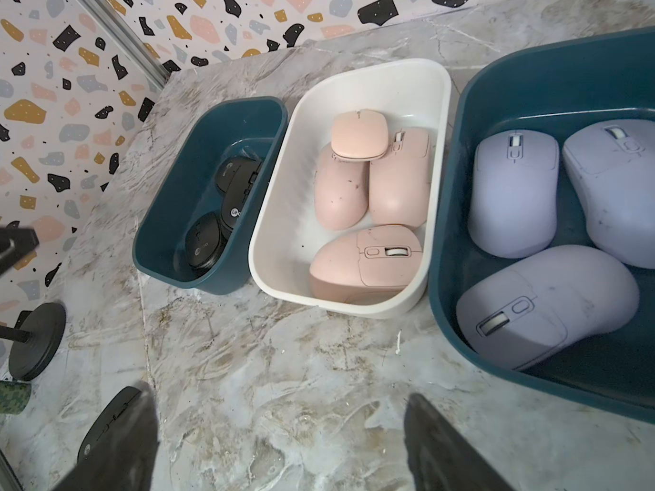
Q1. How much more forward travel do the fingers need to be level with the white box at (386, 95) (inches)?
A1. 12.4

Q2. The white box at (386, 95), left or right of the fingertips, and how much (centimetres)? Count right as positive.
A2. 11.2

